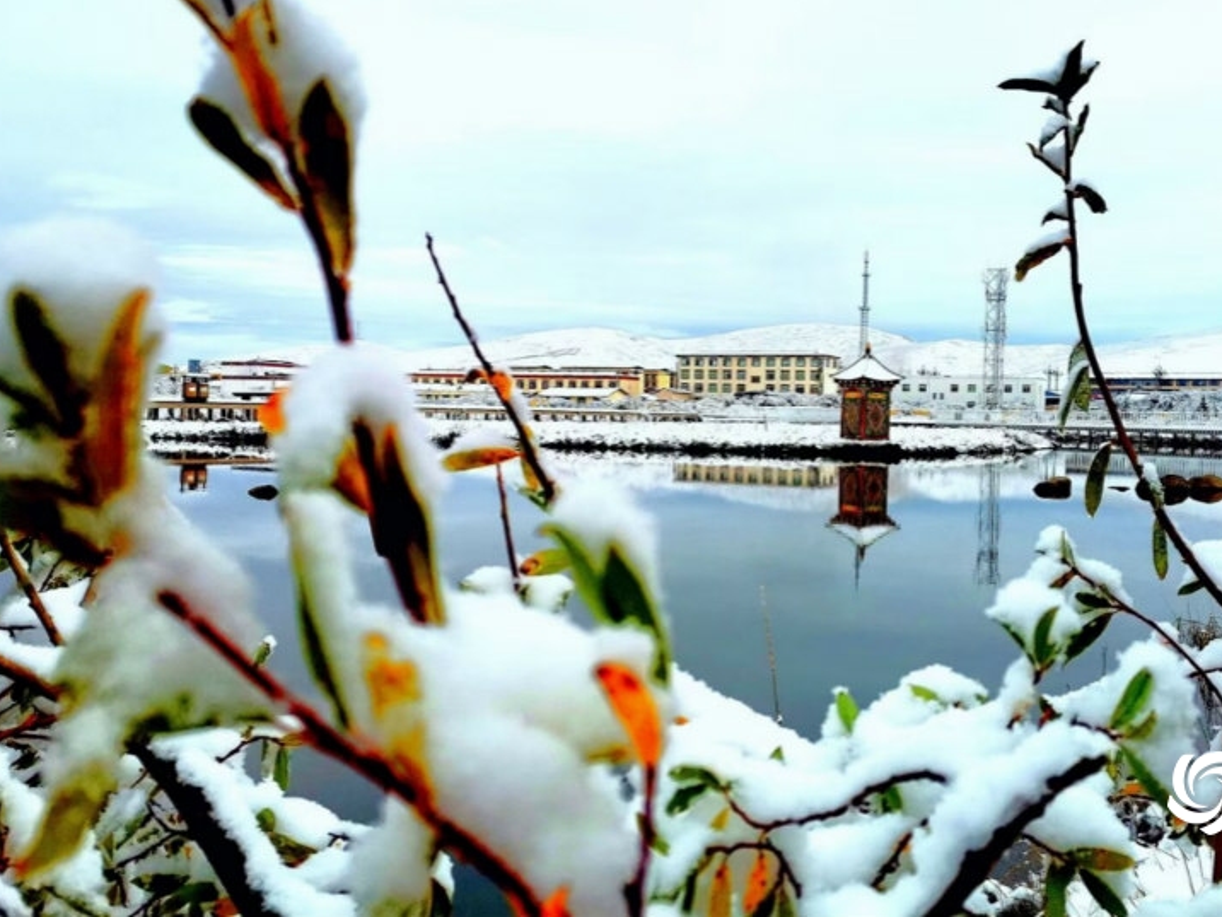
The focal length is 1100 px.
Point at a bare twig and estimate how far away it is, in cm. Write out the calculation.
Location: (360, 759)
Opposite edges: (159, 595), (541, 909)
Apparent span = √((541 - 159)² + (909 - 595)²) = 494 px
Real span ≈ 18.0 cm
Depth = focal length × real span / apparent span = 1100 × 18.0 / 494 = 40.1 cm
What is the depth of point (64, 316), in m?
0.39
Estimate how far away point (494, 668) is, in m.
0.40
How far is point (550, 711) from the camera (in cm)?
40.4
